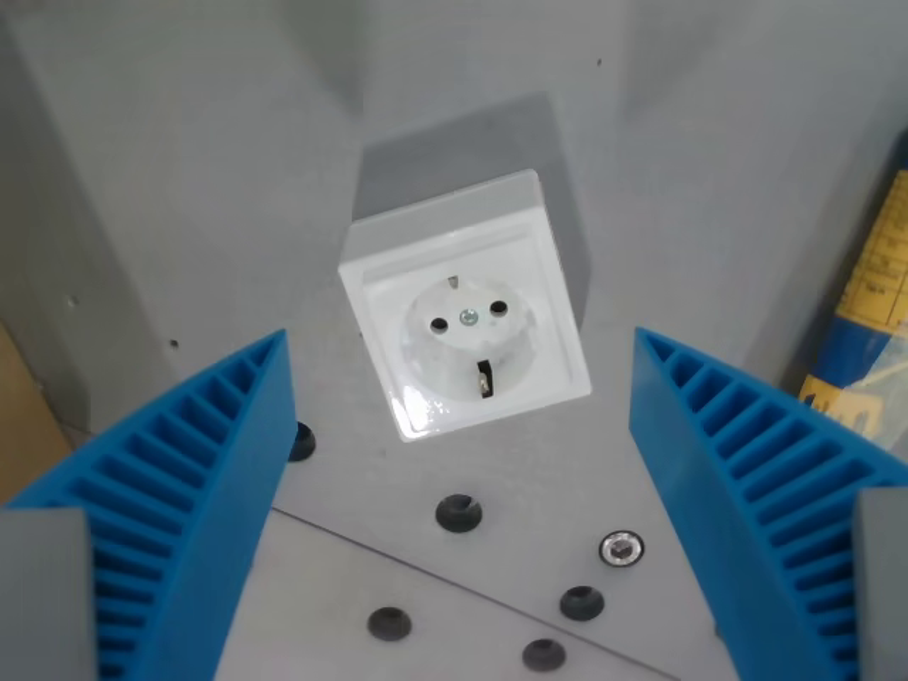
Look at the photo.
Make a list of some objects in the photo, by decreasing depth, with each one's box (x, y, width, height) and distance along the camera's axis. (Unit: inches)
1. metal screw: [599, 531, 45, 37]; 13.3 in
2. brown cardboard box: [0, 323, 71, 181]; 11.7 in
3. blue and yellow tube: [800, 163, 108, 287]; 10.8 in
4. white power socket: [339, 170, 251, 271]; 10.2 in

